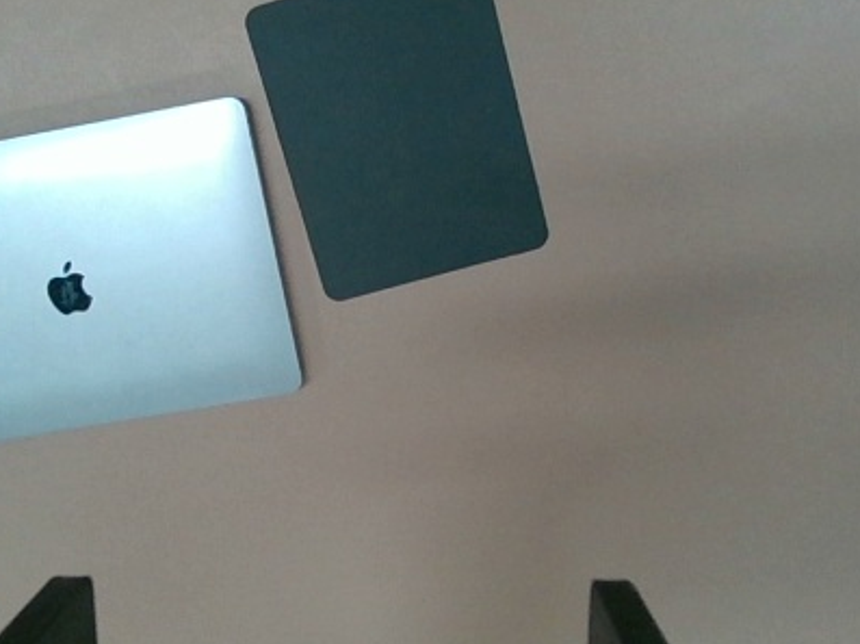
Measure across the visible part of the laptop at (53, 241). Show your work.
Physical size: about 21.1 cm
Endpoints: (34, 136), (88, 424)
Size in pixels = sqrt((88 - 34)^2 + (424 - 136)^2) = 293 px
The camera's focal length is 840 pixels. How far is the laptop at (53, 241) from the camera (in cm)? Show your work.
Depth = focal length * physical size / size in pixels = 840 * 21.1 / 293 = 60.5 cm
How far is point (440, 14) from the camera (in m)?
0.56
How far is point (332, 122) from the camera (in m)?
0.58
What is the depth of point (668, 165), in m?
0.59
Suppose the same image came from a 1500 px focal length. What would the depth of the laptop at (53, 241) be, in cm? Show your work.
Depth = focal length * physical size / size in pixels = 1500 * 21.1 / 293 = 108.0 cm
